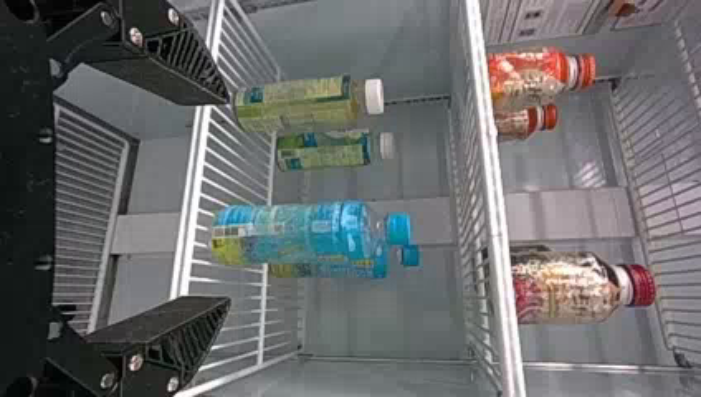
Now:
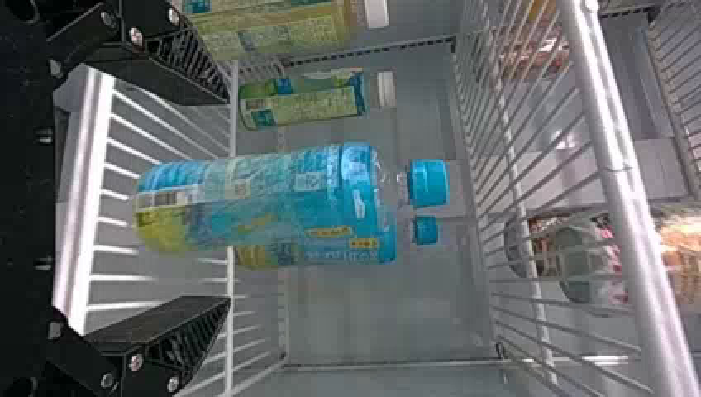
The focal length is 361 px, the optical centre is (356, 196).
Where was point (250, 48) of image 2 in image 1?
[287, 125]
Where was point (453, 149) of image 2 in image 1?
[447, 187]
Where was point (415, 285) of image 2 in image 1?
[408, 297]
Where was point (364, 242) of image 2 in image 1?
[362, 262]
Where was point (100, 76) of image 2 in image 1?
[197, 155]
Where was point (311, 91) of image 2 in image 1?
[330, 146]
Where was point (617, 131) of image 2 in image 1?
[497, 211]
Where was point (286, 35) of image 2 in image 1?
[312, 119]
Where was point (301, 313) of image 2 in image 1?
[316, 314]
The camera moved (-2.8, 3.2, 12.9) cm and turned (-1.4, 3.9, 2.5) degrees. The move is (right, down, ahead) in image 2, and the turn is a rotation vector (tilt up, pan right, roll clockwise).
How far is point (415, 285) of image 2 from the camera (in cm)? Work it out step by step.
In image 1: (408, 297)
Lens distortion: small
With the camera's turn undone = (408, 297) rotated by (1.4, -3.9, -2.5) degrees = (387, 285)
Shift in x = 387 - 415 = -28 px
Pixels from centre = 387 - 356 = 31 px
Depth = (focal length * move right - pixels from centre * move ahead) / shift = (361 * (-2.8) - 31 * 12.9) / (-28) = (-1010.8 - 399.9) / (-28) = -1410.7 / (-28) = 50.4 cm
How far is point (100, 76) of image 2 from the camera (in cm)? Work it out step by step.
In image 1: (197, 155)
Lens distortion: small
With the camera's turn undone = (197, 155) rotated by (1.4, -3.9, -2.5) degrees = (164, 152)
Shift in y = 152 - 76 = 76 px
Pixels from centre = 152 - 196 = -44 px
Depth = (focal length * move down - pixels from centre * move ahead) / shift = (361 * 3.2 - (-44) * 12.9) / 76 = (1155.2 - (-567.6)) / 76 = 1722.8 / 76 = 22.7 cm
